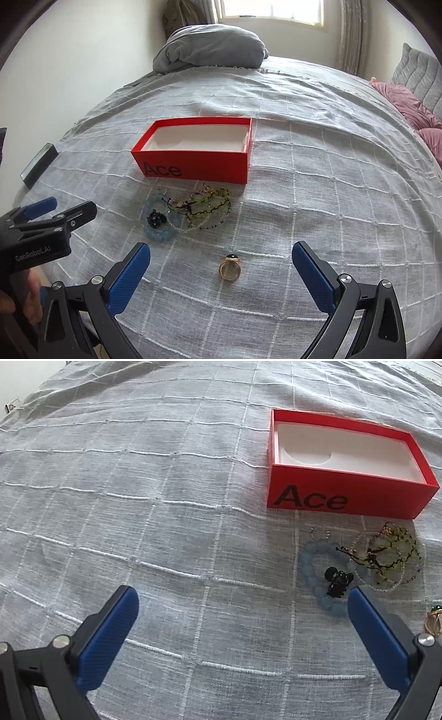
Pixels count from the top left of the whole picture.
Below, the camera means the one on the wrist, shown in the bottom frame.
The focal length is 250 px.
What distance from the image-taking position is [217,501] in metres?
0.244

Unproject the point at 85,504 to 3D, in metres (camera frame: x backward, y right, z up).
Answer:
(-0.251, -0.155, 0.037)

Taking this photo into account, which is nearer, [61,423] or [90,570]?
[90,570]

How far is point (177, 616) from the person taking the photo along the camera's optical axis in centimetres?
19.2

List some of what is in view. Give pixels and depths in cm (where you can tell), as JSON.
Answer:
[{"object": "grey checked bedspread", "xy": [131, 514], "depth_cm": 24.3}, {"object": "pale blue bead bracelet", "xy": [313, 578]}, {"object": "open box", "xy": [349, 473], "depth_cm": 18.3}, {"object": "gold ring", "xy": [437, 620]}]

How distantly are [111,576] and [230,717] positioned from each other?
0.153m

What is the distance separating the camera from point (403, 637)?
6.4 cm

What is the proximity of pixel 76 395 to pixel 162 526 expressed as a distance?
39.6 centimetres

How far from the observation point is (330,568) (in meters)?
0.199

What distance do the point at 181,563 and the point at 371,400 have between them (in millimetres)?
444

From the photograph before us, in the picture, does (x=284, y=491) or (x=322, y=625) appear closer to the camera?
(x=322, y=625)

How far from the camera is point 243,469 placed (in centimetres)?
26.4

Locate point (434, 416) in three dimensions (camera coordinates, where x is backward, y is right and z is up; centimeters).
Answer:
(-33.6, 45.7, 25.9)

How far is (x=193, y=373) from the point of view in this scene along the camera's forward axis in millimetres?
397

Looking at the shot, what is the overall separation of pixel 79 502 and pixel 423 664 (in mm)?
313

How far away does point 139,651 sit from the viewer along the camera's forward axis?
0.581 feet

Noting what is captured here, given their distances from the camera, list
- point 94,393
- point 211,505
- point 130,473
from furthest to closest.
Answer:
point 94,393 > point 130,473 > point 211,505

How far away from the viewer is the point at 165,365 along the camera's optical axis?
1.392 ft
